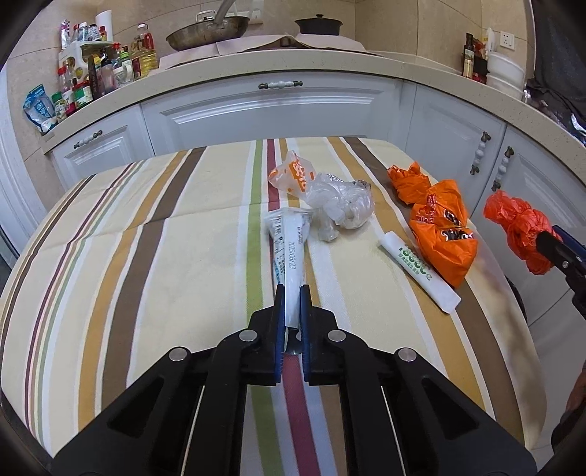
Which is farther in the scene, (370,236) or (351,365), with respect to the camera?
(370,236)

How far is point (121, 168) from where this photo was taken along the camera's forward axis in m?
0.371

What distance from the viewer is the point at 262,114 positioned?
0.560 m

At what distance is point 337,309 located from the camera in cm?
15.2

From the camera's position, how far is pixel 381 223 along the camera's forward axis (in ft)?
0.703

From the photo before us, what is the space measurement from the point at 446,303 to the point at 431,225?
0.214ft

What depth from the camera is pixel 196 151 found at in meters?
0.372

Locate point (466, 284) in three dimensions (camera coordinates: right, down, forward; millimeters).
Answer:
(154, 43, 156)

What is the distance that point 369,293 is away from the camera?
0.161m

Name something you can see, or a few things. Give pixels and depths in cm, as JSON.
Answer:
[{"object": "white wrapper", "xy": [289, 238], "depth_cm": 15.3}, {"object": "striped table", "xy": [183, 227], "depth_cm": 21.8}]

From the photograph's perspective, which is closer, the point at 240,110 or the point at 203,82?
the point at 203,82

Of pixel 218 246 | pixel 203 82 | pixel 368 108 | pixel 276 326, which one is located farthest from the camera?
pixel 368 108

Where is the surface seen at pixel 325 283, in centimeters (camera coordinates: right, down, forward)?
(2.4, 3.5, 16.9)

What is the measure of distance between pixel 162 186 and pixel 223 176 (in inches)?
3.83

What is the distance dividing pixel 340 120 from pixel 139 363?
0.731 meters

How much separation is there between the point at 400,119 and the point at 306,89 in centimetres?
34.8

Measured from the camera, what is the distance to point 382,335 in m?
0.136

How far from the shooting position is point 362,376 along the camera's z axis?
5.8 centimetres
